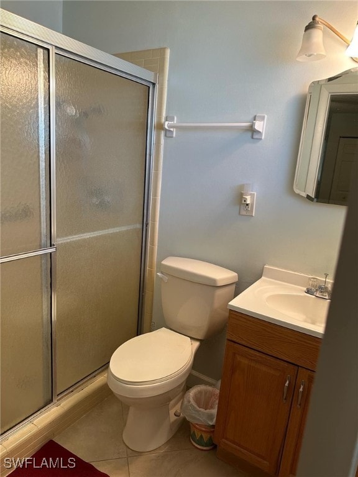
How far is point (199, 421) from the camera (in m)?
1.744
